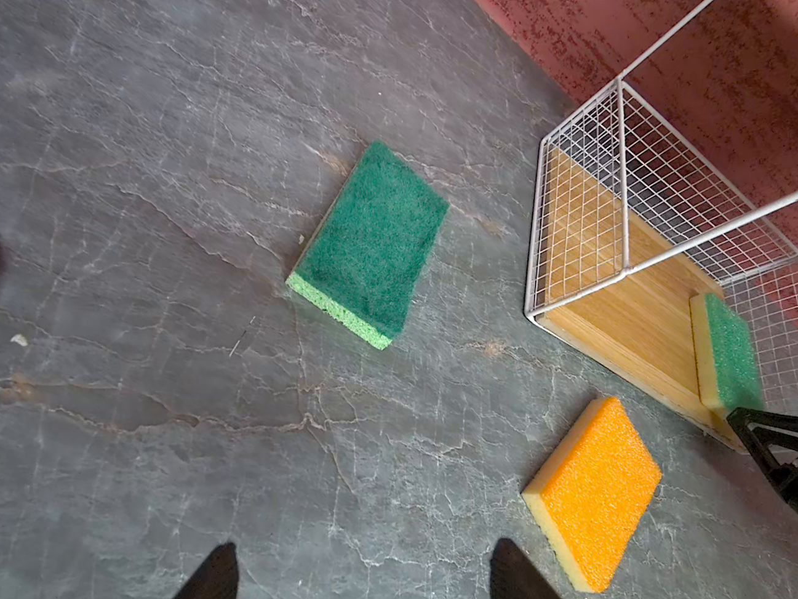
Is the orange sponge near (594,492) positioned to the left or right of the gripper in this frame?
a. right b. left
a. right

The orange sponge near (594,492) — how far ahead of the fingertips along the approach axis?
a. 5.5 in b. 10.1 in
a. 5.5 in

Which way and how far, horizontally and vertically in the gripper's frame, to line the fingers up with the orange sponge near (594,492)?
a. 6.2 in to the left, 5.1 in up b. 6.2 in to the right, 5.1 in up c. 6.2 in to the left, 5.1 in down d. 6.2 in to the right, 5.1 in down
d. 6.2 in to the right, 5.1 in down

